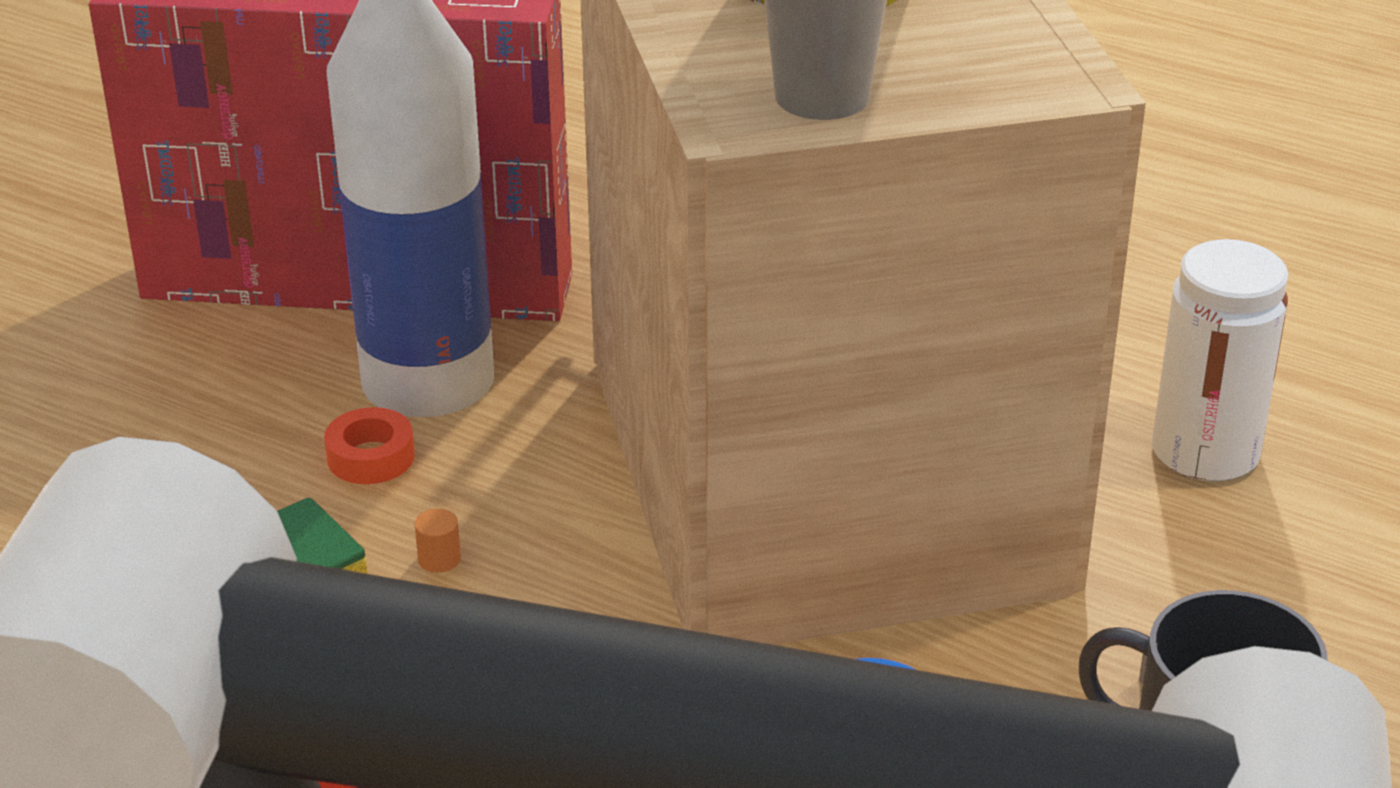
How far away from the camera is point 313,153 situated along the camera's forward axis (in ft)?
5.055

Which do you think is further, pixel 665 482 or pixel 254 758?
pixel 665 482

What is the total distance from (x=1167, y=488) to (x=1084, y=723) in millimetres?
741

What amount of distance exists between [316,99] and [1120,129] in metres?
0.572

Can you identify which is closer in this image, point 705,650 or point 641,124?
point 705,650

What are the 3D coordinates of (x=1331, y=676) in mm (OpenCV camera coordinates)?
(209, 94, 774)

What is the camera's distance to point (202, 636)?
64.8cm

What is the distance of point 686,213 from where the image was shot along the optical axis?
1.162 meters

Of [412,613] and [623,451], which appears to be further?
[623,451]

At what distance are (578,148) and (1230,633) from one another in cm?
73.4

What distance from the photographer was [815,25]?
113.3 centimetres

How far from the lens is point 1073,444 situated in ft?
4.270

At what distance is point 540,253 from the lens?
1.569 m

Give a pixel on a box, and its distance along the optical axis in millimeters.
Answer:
[268, 153], 1544 millimeters

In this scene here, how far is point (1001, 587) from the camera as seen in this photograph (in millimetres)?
1353

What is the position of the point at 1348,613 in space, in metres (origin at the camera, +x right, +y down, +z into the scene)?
(0.377, 0.128, 1.358)

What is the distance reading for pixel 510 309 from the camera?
5.247ft

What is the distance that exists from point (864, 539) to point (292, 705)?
68.0 centimetres
